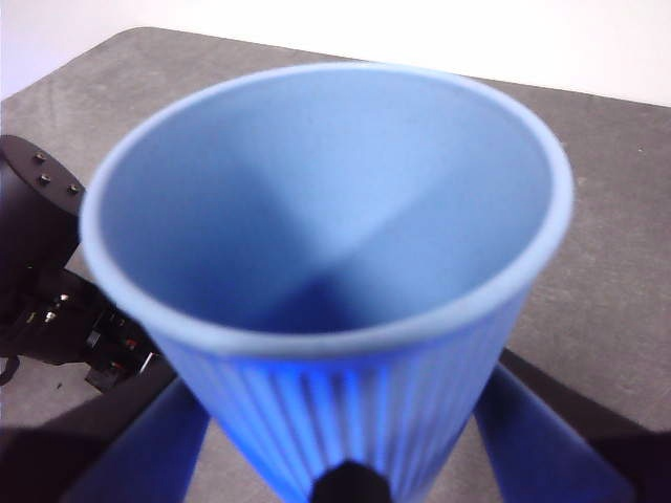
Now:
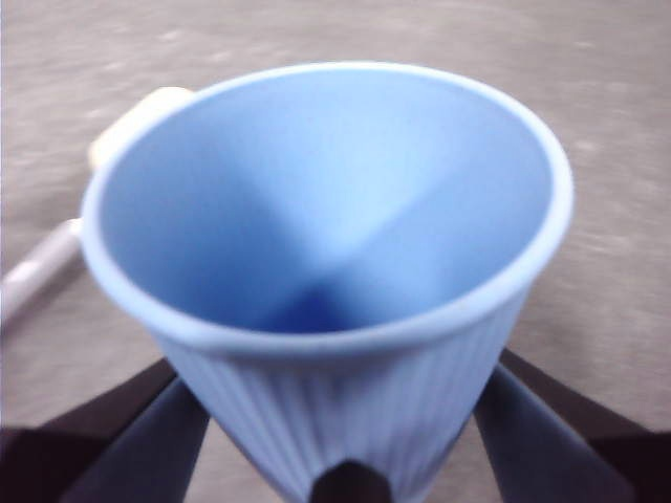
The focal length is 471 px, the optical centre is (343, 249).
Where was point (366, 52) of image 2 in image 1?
hidden
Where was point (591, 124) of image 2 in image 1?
hidden
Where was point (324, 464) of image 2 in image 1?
moved
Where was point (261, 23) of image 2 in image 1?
hidden
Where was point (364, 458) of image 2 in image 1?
moved
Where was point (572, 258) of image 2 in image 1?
[534, 302]
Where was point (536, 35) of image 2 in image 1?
hidden
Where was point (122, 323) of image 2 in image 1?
hidden
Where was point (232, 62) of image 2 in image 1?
hidden
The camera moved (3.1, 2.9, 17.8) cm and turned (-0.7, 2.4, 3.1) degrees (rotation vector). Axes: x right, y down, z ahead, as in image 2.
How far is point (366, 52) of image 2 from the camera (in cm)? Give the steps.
In image 1: hidden, so can't triangulate
Estimated depth ≈ 43.6 cm
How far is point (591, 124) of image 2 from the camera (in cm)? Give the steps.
In image 1: hidden, so can't triangulate
Estimated depth ≈ 34.2 cm
